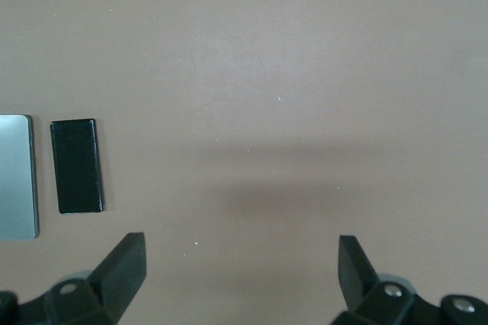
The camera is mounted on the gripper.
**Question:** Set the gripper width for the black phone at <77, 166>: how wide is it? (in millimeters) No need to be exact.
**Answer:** 76 millimetres

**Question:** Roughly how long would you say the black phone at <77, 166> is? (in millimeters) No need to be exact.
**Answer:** 156 millimetres

